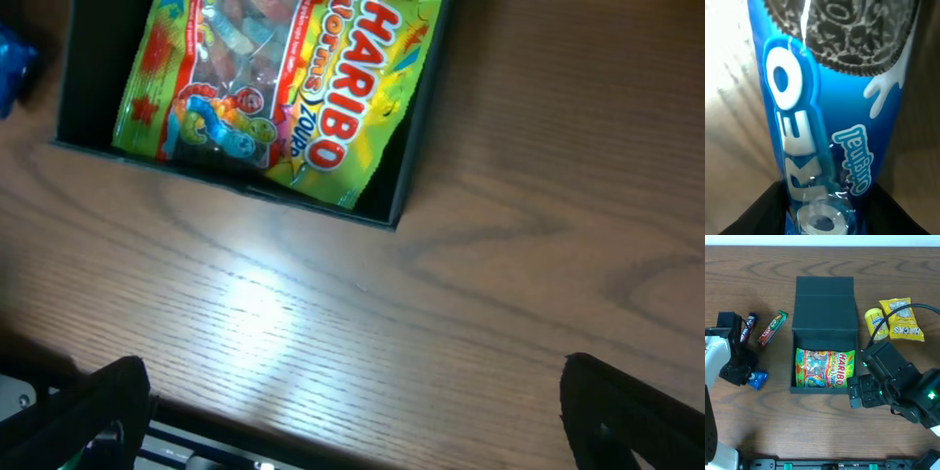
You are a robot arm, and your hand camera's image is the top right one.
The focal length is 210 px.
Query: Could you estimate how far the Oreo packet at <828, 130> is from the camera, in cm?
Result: That's 5.9cm.
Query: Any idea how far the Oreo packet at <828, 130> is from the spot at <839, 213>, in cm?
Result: It comes to 3.2cm.
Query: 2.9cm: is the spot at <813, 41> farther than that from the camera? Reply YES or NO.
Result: YES
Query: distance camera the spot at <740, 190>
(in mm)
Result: Somewhere near 131mm.
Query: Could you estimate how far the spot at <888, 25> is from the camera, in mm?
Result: I'd say 49mm.
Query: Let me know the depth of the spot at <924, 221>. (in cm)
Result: 14.4cm or so.
